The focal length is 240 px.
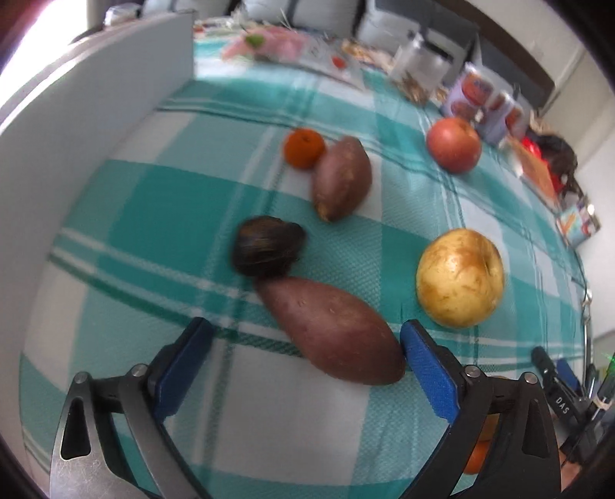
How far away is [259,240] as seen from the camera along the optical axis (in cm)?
11.1

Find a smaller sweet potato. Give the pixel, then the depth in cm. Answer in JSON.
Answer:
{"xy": [340, 178], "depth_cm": 13.3}

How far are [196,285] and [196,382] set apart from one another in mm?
54

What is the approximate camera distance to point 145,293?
0.111m

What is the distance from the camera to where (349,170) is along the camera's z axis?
0.134 m

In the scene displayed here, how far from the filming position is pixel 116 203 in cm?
12.8

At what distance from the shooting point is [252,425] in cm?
9.6

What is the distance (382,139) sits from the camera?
0.716ft

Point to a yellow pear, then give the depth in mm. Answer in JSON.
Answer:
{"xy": [459, 278], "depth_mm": 107}

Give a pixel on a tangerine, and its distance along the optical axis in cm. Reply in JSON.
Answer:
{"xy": [303, 147], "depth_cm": 15.7}

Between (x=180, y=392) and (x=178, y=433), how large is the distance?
47 mm

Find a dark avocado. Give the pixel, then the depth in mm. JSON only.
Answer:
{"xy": [267, 245], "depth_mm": 111}

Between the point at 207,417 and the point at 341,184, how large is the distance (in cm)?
14.8

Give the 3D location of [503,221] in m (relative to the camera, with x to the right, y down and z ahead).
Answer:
(0.251, -0.042, 0.220)

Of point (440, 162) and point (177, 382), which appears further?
point (440, 162)

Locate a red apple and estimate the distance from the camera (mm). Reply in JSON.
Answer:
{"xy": [453, 144], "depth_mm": 194}

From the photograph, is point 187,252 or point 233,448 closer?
point 233,448

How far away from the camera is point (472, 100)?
0.852 ft

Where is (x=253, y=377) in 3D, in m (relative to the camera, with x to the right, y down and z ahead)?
(-0.026, 0.063, 0.107)

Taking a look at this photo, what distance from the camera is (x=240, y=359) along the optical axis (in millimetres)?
110

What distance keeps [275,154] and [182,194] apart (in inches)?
3.06

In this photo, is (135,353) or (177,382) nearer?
(177,382)

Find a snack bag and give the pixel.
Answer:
[284,48]
